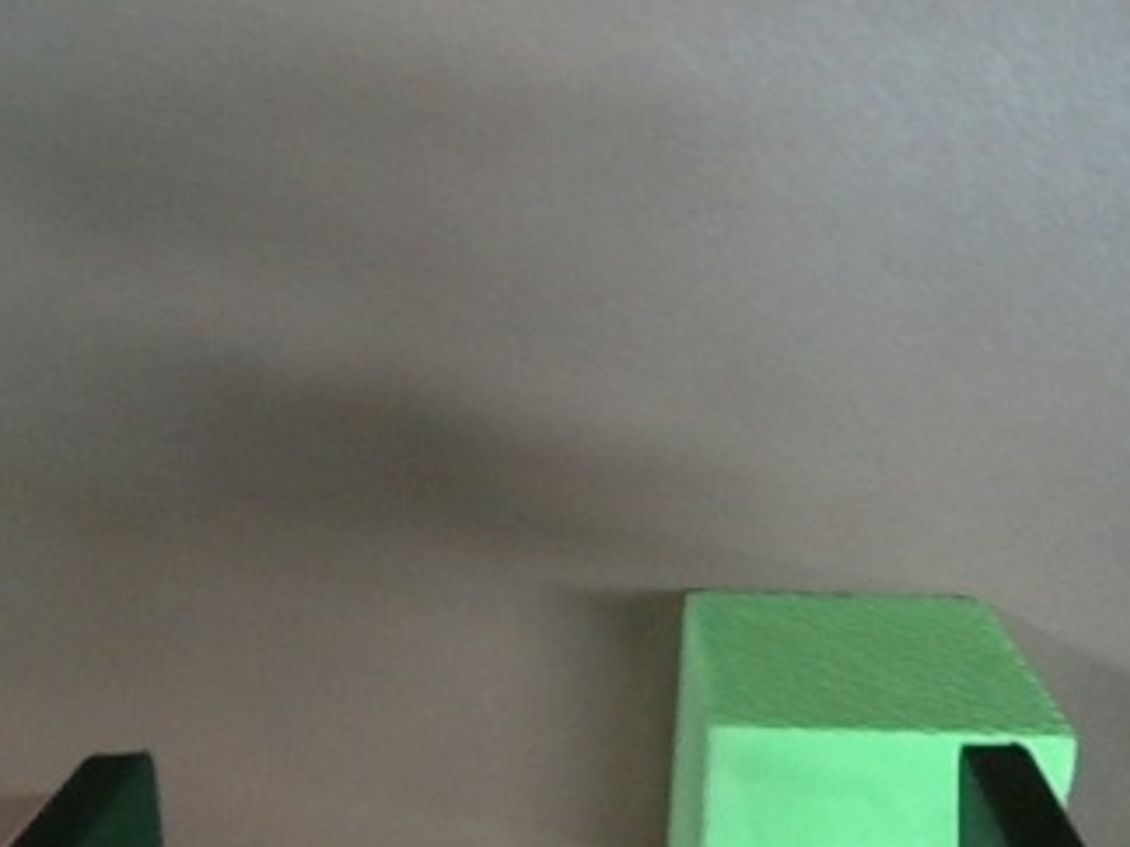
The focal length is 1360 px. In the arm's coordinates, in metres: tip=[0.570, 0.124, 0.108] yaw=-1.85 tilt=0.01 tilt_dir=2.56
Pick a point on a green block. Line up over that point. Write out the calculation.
Green block: pixel (827, 719)
Where the gripper would land: (594, 500)
Gap right in the picture ≈ 0.041 m
Gap up in the picture ≈ -0.022 m
Picture right, in the arm's axes = (cos(yaw), sin(yaw)) = (cos(-1.85), sin(-1.85)) = (-0.276, -0.961)
Picture up, in the arm's axes = (-sin(yaw), cos(yaw)) = (0.961, -0.276)
Move = gap right × picture right + gap up × picture up = 0.041 × (-0.276, -0.961) + (-0.022) × (0.961, -0.276) = (-0.032, -0.033) m
New position = tip + move = (0.570, 0.124) + (-0.032, -0.033) = (0.538, 0.091) m
Length of the move = √((-0.032)² + (-0.033)²) = 0.046 m
Lined up before the move (within 0.02 m)? 0.046 ≥ 0.02, so no
